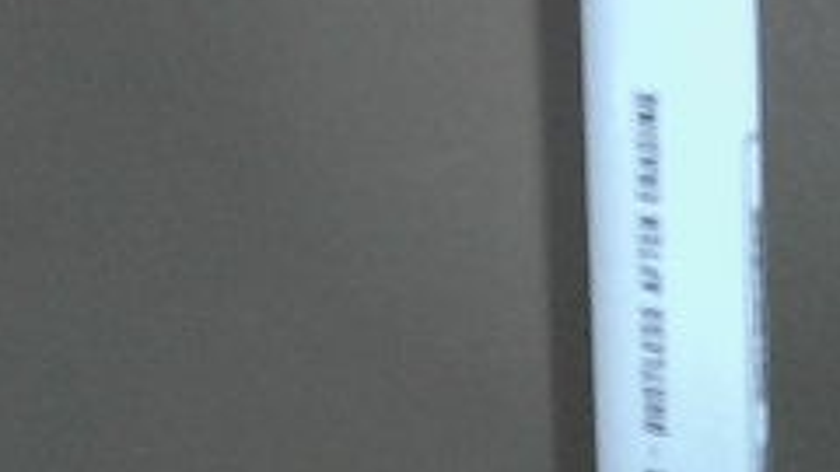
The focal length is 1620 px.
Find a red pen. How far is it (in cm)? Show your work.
Pixel: (673, 382)
Edge pixels: (589, 391), (768, 386)
Size in pixels = sqrt((768 - 589)**2 + (391 - 386)**2) = 179 px
Physical size ~ 1.6 cm
Depth = focal length * physical size / size in pixels = 1620 * 1.6 / 179 = 14.5 cm
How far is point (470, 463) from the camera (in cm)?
15.5
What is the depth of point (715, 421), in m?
0.143
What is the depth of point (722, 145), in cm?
14.1
